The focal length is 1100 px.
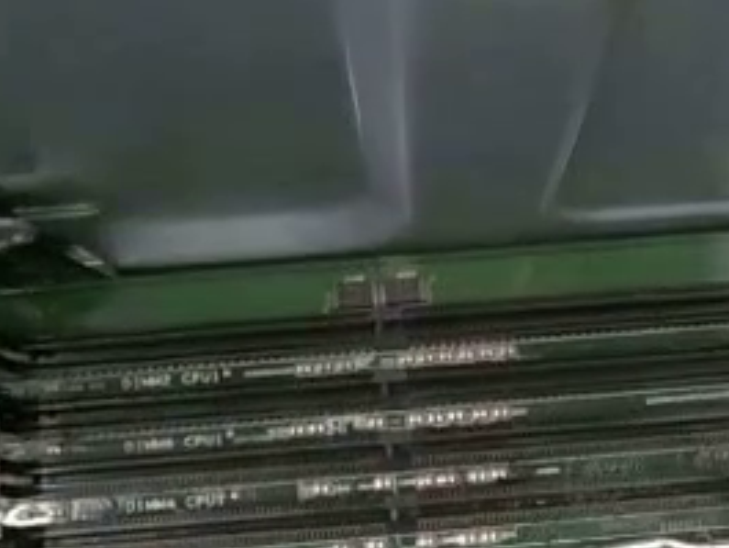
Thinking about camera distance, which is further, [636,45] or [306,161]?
[306,161]

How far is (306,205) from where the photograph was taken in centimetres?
17.5

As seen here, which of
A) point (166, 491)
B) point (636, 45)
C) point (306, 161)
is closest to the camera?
point (636, 45)

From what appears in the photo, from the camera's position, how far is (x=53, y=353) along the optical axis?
184 mm

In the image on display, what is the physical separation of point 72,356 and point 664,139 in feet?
0.33

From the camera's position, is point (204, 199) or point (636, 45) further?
point (204, 199)

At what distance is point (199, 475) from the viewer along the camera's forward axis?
0.18m

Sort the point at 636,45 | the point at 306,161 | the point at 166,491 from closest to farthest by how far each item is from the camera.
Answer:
1. the point at 636,45
2. the point at 306,161
3. the point at 166,491

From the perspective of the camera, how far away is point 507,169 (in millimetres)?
157

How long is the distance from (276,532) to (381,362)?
3.3 cm

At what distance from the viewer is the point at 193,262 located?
0.621ft

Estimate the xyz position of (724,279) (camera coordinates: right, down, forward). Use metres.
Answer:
(0.061, 0.001, 0.181)

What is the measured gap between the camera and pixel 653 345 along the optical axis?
0.586ft

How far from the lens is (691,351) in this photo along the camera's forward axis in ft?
0.58

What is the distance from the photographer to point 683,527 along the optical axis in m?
0.17

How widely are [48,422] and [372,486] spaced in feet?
0.17

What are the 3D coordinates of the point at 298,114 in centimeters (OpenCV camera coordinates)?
(-0.8, -1.9, 13.8)

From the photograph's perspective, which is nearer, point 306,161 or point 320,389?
point 306,161

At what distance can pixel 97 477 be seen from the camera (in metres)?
0.18

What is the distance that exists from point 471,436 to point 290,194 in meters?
0.05

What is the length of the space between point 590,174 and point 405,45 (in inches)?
2.04

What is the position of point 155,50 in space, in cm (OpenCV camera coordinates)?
(-2.2, -2.3, 12.1)

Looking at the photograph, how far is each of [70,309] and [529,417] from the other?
3.09 inches
